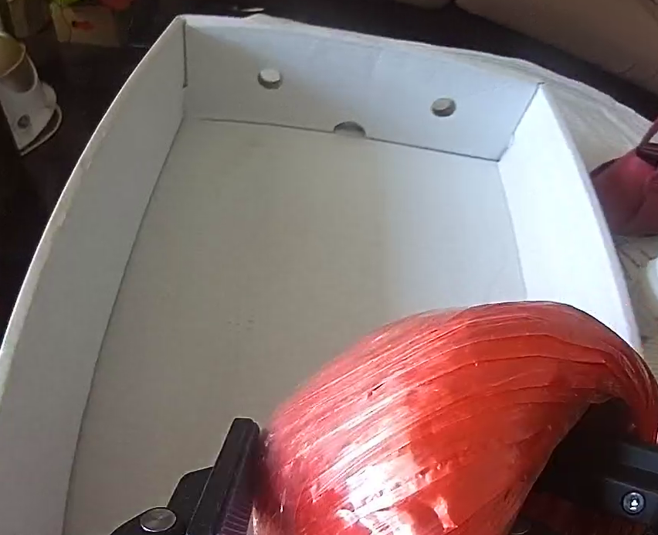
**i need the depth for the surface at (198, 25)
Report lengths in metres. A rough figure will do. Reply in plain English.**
The estimated depth of the surface at (198, 25) from the camera is 0.33 m.

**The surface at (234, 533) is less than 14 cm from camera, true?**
yep

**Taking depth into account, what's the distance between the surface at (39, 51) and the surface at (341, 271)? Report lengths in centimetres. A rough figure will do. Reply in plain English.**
Measured in 3D, the distance from the surface at (39, 51) to the surface at (341, 271) is 136 cm.

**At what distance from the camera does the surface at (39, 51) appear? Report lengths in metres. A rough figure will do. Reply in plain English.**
Looking through the camera, the surface at (39, 51) is about 1.14 m away.

